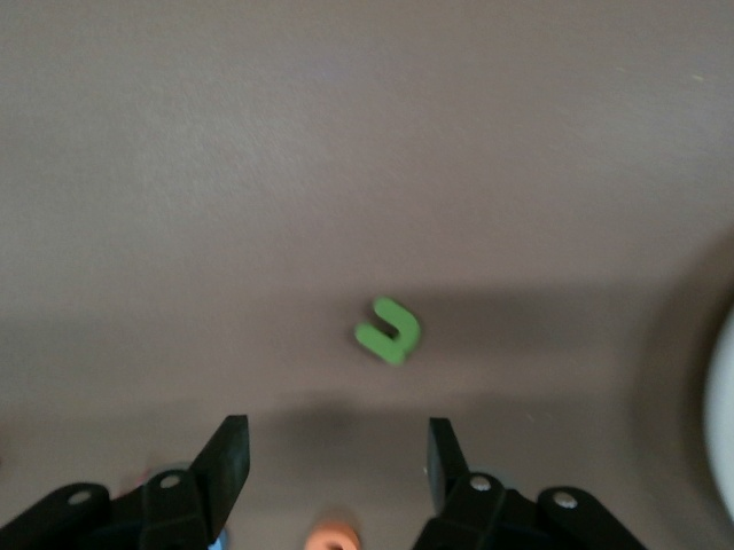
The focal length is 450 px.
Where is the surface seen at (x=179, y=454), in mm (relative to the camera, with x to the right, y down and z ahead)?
(-91, 85, 211)

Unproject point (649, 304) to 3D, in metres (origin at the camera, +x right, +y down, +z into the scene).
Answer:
(0.128, 0.013, 0.202)

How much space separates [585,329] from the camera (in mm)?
204

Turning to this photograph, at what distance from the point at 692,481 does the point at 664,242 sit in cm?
11.5

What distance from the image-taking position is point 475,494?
4.24 inches

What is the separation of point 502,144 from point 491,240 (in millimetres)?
42

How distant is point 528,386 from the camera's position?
0.678ft

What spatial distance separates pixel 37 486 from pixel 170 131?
0.597ft

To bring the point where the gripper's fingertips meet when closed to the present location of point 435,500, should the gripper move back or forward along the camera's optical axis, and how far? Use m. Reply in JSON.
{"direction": "back", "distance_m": 0.029}

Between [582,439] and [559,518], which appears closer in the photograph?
[559,518]

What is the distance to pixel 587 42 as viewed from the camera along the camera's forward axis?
0.627 ft

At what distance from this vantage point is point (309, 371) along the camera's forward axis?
0.207m

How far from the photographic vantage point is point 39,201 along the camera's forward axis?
19.9 cm

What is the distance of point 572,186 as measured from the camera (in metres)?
0.197

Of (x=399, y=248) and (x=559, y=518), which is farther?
(x=399, y=248)

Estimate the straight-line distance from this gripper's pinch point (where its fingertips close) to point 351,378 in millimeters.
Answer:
45

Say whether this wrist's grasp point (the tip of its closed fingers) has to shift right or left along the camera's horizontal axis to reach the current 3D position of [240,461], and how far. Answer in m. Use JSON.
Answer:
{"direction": "left", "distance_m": 0.033}

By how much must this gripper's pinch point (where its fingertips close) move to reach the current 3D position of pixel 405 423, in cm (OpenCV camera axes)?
(2.8, 0.9, 4.5)

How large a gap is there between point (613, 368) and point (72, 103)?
273mm

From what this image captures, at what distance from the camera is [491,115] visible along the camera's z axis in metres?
0.195

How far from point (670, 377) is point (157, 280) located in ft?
0.792

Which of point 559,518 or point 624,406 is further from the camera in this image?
point 624,406

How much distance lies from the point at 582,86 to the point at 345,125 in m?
0.105

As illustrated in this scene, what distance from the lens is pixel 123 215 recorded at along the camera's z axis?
200 millimetres

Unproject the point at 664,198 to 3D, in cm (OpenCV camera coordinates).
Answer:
(13.2, -3.5, 19.8)
